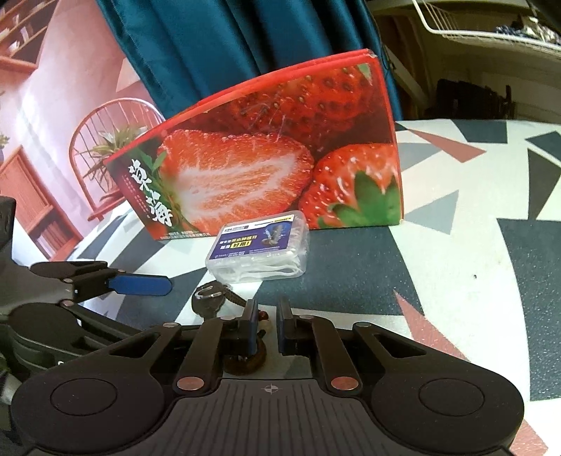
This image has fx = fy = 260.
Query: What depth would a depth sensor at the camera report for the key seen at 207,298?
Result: 0.19 m.
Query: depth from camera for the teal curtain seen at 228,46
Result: 0.36 m.
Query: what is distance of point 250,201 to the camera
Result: 0.22 m.
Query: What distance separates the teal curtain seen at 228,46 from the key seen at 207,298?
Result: 0.43 m.
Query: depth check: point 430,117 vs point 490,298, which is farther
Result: Point 430,117.
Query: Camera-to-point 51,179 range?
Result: 0.72 m.
